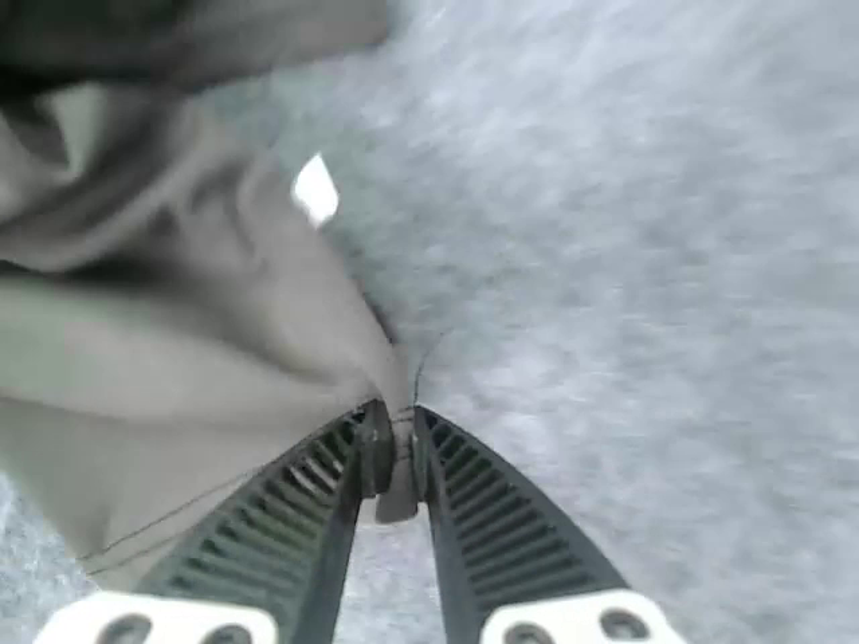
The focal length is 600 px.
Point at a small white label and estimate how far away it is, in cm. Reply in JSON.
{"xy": [314, 187], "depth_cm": 18.4}
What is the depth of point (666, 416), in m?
0.21
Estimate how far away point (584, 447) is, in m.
0.21
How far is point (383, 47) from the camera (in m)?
0.17
